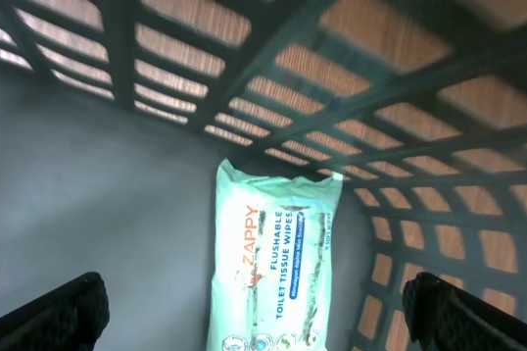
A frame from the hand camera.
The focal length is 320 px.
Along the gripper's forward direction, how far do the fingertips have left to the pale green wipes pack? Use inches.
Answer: 2.4 inches
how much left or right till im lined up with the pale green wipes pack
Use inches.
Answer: Right by 0.3 inches
